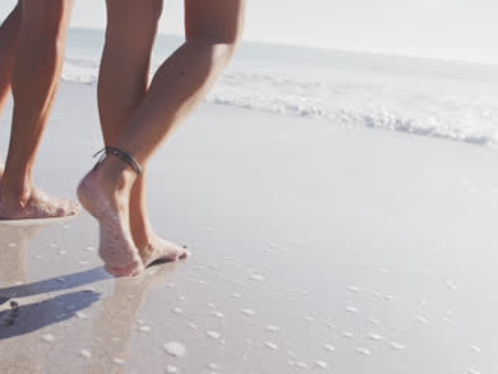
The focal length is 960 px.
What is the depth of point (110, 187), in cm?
193.6
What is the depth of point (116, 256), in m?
1.946
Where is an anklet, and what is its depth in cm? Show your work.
Location: (120, 155)
Edge pixels: (99, 151), (138, 164)
Size in the image = sqrt((138 - 99)**2 + (164 - 151)**2) = 41 px
Actual size ~ 8.5 cm
Distance from the camera = focal length * actual size / size in the image = 960 * 8.5 / 41 = 199.0 cm
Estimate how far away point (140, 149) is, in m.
1.960
